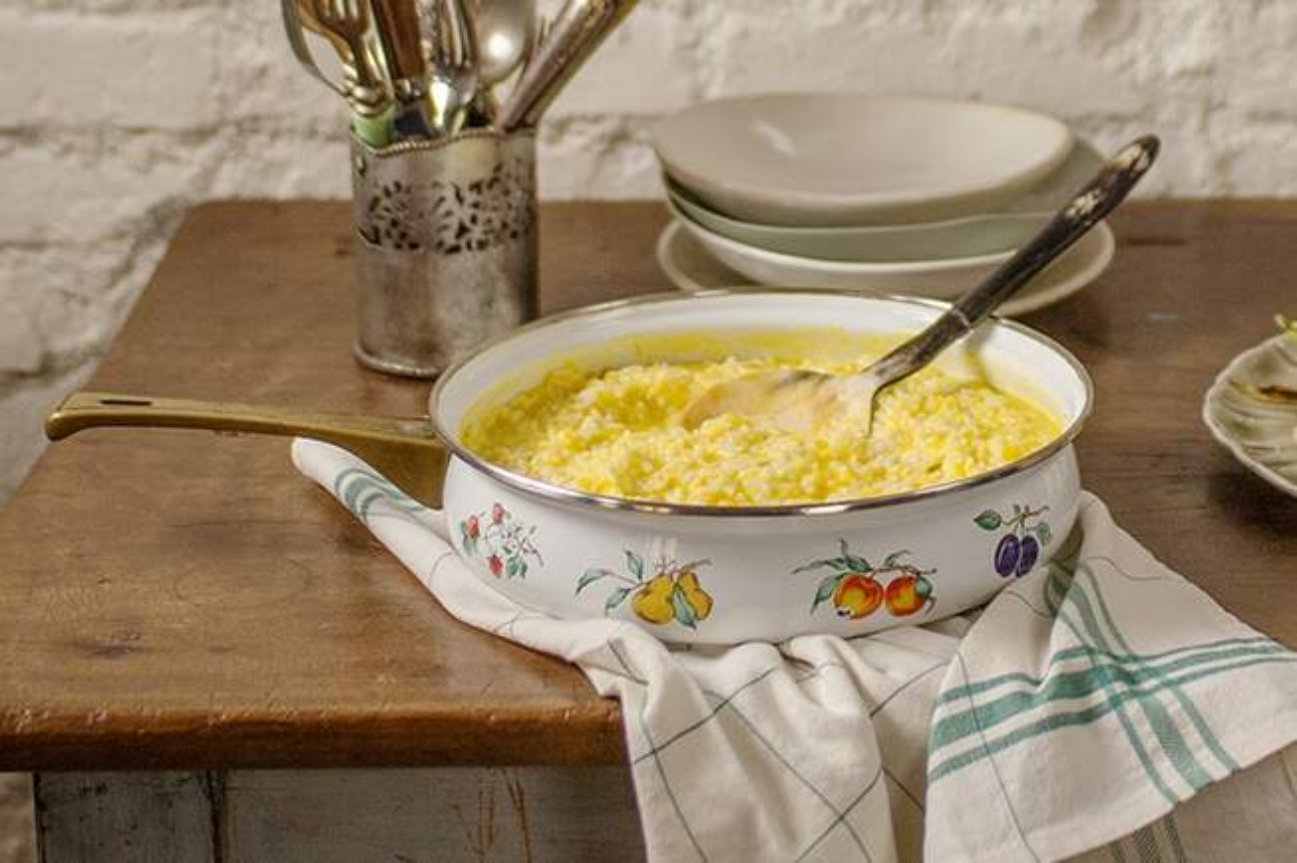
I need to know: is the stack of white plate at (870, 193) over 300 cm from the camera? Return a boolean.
False
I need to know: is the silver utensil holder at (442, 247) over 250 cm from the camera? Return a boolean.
False
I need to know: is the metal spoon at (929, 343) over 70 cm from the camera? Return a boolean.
True
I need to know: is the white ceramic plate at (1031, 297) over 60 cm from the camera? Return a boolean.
True
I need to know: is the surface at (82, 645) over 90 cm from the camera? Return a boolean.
True
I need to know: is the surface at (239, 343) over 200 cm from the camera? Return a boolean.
False
